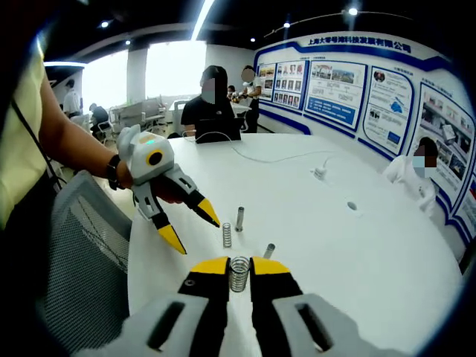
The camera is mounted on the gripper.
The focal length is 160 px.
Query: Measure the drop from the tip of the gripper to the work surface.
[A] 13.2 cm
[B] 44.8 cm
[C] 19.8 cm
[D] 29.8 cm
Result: A
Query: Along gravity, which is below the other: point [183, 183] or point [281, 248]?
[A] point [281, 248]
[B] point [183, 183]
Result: A
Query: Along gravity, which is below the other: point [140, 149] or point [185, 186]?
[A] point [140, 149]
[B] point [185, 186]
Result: B
